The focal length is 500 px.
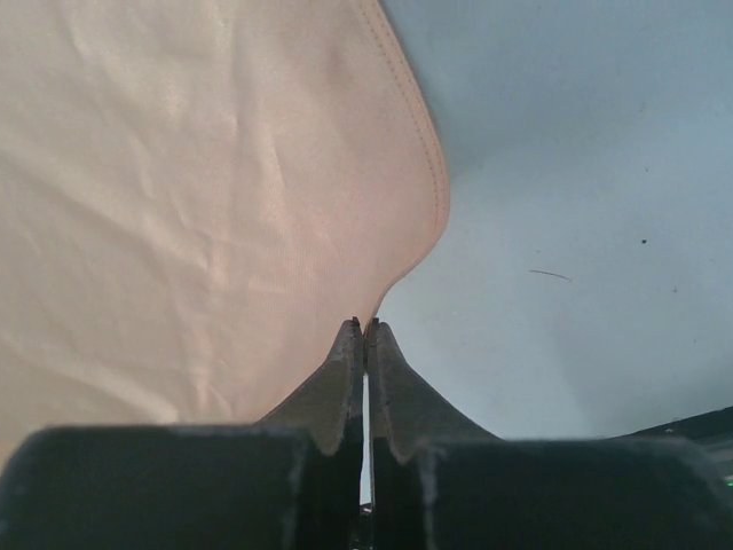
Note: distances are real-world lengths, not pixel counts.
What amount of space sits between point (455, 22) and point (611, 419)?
0.165m

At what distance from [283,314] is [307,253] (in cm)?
3.8

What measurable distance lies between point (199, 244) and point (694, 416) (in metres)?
0.226

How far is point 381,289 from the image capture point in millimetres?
214

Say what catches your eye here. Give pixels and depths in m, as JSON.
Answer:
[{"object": "napkin", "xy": [146, 206], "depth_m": 0.240}]

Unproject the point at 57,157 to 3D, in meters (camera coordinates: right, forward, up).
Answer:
(-0.153, 0.244, 0.058)

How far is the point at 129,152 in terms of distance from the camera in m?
0.229

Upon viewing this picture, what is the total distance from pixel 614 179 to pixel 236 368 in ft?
0.668

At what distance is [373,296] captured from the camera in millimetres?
217

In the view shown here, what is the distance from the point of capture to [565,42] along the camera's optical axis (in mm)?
154

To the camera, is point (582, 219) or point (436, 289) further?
point (436, 289)

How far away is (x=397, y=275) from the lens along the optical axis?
208mm

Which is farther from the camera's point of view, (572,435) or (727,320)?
(572,435)

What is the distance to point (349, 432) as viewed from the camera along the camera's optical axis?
73 mm

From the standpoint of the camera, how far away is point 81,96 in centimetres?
22.3

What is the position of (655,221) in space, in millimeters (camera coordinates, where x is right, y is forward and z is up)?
(98, 166, 18)

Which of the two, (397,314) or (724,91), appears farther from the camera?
(397,314)

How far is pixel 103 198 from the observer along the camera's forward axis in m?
0.247
